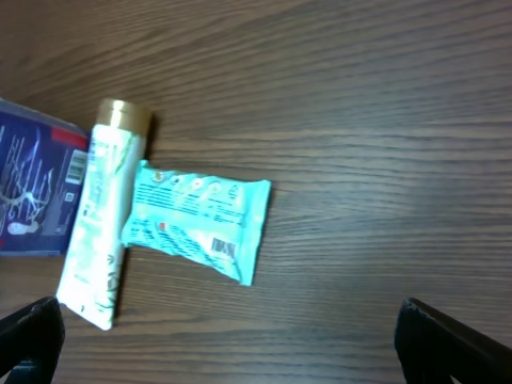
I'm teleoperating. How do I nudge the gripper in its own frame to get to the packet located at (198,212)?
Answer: It's 2.5 cm left, 6.9 cm down and 19.0 cm forward in the gripper's frame.
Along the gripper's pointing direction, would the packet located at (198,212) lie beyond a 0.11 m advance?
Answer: yes
